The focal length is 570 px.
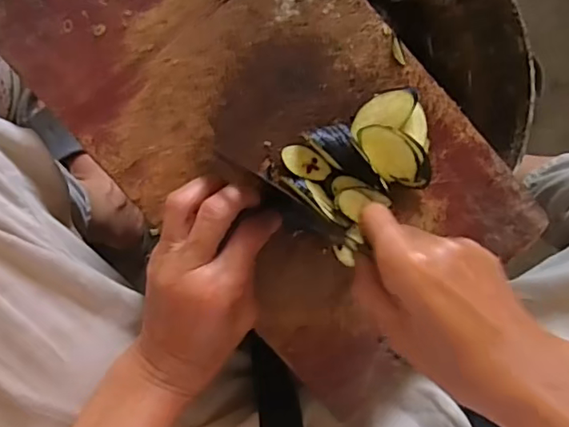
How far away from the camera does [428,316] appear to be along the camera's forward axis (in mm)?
298

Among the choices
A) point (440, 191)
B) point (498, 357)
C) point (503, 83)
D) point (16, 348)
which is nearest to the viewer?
point (498, 357)

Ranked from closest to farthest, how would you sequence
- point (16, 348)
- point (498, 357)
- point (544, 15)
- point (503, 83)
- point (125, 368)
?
1. point (498, 357)
2. point (16, 348)
3. point (125, 368)
4. point (503, 83)
5. point (544, 15)

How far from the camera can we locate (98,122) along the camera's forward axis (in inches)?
14.59

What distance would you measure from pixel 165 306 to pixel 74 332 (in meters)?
0.063

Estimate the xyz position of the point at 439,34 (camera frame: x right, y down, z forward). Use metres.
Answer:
(0.142, -0.165, 0.508)

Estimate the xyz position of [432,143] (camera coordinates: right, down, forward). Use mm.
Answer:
(106, -52, 403)

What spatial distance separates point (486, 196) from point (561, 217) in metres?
0.159

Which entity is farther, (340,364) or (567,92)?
(567,92)

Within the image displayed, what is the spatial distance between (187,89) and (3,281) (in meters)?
0.163

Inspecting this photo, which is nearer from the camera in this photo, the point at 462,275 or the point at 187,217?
the point at 462,275

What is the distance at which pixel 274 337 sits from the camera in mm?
405

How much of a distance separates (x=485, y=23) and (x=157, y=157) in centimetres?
28.2

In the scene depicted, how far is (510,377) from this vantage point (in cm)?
28.7

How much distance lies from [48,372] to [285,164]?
19.6 centimetres

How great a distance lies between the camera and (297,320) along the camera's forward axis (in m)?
0.408

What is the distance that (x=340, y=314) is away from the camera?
409 millimetres

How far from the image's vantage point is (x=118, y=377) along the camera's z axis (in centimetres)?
36.3

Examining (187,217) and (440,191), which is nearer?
(187,217)

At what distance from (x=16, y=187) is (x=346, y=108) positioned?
0.728 ft

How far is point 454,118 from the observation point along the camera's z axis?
1.315 feet

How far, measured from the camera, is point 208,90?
0.379 m

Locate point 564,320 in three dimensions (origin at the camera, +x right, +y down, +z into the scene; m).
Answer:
(0.211, 0.079, 0.437)
